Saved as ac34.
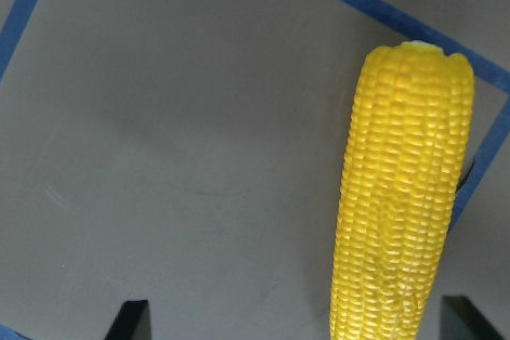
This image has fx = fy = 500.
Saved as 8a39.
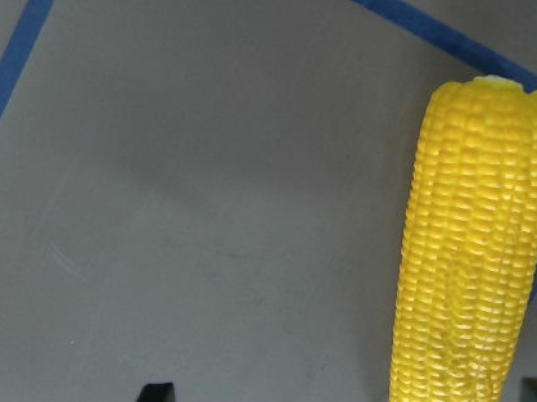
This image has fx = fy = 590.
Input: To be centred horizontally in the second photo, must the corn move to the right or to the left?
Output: left
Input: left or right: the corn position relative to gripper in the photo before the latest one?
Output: right
